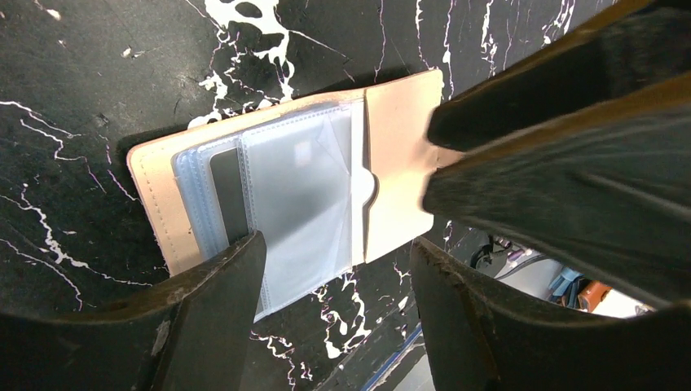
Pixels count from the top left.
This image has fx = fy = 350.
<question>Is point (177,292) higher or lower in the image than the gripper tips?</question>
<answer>In the image, point (177,292) appears lower than the gripper tips.</answer>
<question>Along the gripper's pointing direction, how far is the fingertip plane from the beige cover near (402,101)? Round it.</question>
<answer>The beige cover near (402,101) is 7 cm ahead.</answer>
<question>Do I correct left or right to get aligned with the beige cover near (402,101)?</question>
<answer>That's right.</answer>
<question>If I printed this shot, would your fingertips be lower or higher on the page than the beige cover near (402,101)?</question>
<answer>The fingertips are lower in the shot.</answer>
